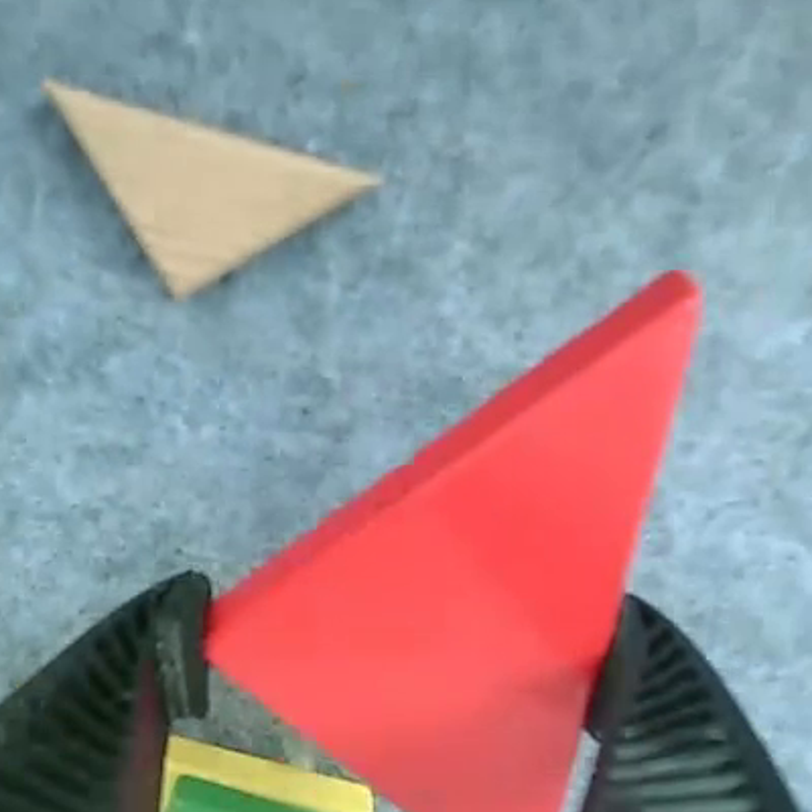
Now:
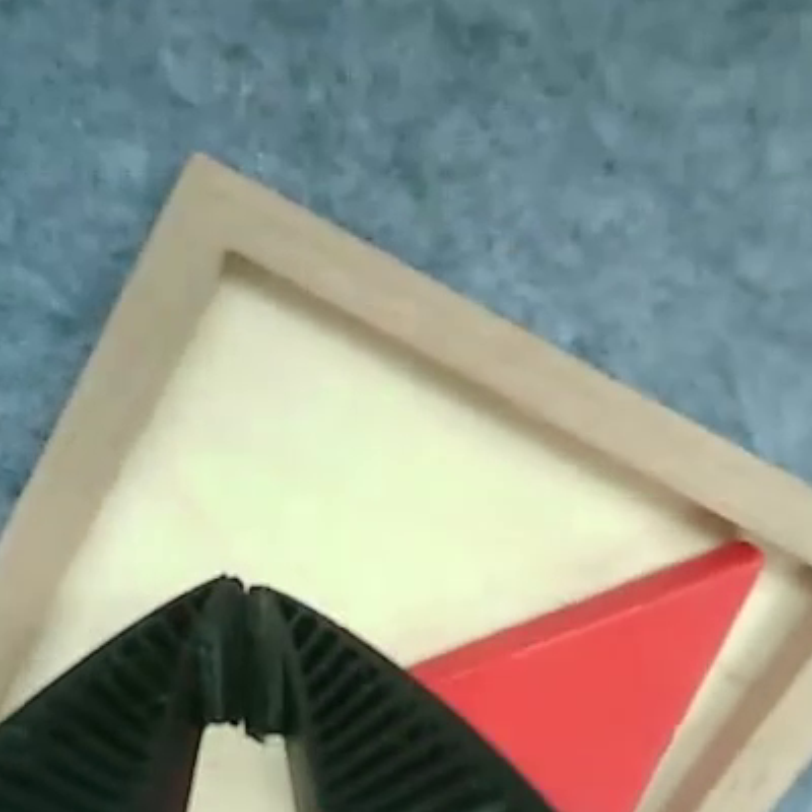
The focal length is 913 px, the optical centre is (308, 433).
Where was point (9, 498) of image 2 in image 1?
out of view
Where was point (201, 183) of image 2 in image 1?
out of view
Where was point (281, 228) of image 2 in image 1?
out of view
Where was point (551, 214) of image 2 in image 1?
out of view
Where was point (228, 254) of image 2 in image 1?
out of view
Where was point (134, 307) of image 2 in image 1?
out of view
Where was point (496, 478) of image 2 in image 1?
out of view
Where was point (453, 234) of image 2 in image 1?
out of view
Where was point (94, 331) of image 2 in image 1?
out of view
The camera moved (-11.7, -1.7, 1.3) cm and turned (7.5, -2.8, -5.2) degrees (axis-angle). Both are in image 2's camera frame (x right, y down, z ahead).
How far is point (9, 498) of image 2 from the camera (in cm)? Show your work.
In image 1: out of view, so can't triangulate
Estimated depth ≈ 14.6 cm
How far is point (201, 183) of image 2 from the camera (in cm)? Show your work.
In image 1: out of view, so can't triangulate
Estimated depth ≈ 12.7 cm
